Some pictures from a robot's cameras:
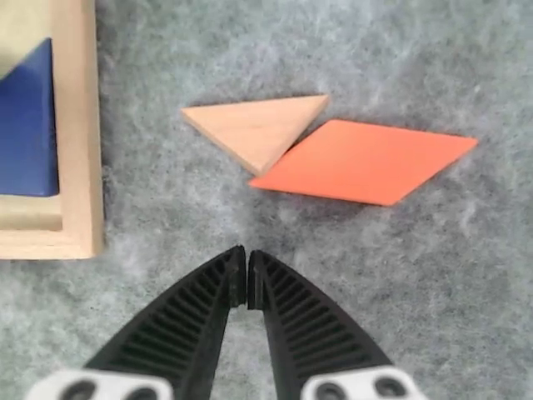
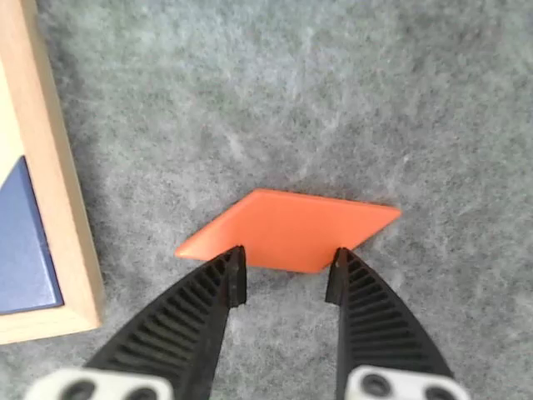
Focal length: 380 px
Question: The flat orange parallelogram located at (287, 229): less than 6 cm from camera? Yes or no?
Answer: No

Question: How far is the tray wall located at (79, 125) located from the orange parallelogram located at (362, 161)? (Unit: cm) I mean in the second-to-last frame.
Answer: About 9.2 cm

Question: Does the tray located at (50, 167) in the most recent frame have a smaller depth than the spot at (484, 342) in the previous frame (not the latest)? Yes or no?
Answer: Yes

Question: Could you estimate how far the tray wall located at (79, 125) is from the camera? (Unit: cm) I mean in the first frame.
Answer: About 12.2 cm

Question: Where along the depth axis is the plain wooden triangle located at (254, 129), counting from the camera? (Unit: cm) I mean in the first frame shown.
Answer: About 12.0 cm

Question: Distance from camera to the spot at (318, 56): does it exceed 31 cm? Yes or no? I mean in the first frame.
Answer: No

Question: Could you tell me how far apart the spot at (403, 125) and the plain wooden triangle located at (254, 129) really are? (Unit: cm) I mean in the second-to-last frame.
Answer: About 5.2 cm

